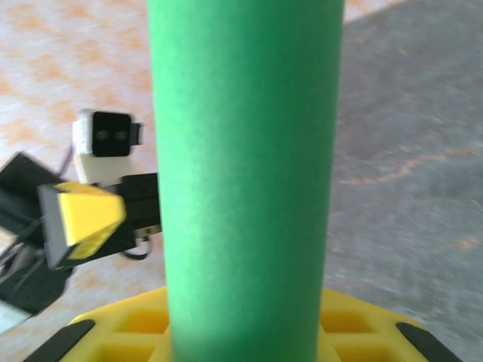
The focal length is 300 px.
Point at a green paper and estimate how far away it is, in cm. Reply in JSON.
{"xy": [245, 69], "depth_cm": 4.2}
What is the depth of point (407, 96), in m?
0.402
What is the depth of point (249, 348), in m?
0.048
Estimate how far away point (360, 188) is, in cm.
41.4
